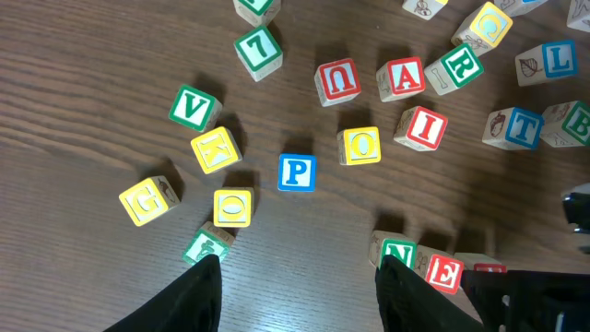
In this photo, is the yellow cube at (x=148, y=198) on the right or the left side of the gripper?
left
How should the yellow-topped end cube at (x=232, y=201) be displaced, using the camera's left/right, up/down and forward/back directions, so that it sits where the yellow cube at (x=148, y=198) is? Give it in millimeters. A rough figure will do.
left by 66 / up by 3 / back by 4
